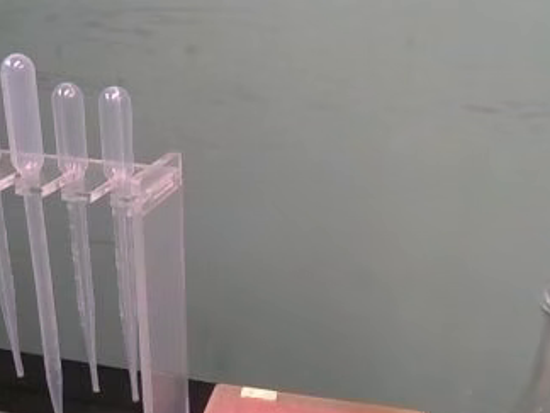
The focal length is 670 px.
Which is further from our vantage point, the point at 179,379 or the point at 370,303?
the point at 370,303

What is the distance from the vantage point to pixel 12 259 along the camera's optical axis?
795 mm

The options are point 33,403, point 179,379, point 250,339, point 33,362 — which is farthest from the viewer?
point 250,339

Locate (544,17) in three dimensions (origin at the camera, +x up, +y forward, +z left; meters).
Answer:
(0.165, 0.605, -0.235)

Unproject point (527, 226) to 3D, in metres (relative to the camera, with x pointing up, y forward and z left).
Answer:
(-0.021, 0.677, -0.250)

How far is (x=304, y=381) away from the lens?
790 millimetres

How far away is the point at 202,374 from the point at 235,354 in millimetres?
54

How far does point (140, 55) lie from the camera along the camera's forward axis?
0.681 metres

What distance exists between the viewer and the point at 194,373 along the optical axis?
0.813 meters

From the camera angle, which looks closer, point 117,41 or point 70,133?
point 70,133

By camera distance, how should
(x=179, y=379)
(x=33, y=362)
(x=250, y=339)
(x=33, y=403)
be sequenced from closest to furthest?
(x=179, y=379), (x=33, y=403), (x=33, y=362), (x=250, y=339)

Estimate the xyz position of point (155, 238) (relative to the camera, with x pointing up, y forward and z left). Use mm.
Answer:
(-15, 296, 54)

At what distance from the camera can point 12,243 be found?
0.785 m

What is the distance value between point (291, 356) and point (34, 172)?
0.534 meters

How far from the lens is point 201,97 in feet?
2.249

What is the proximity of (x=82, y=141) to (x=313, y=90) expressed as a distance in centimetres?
39.1

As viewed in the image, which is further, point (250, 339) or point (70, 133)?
point (250, 339)

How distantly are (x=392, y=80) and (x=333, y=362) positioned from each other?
0.330 metres

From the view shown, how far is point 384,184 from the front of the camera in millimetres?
685

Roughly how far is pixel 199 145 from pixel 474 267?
0.313 metres

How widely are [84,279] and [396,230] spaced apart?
1.417 ft

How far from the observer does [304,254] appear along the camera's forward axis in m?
0.733

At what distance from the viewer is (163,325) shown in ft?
1.039
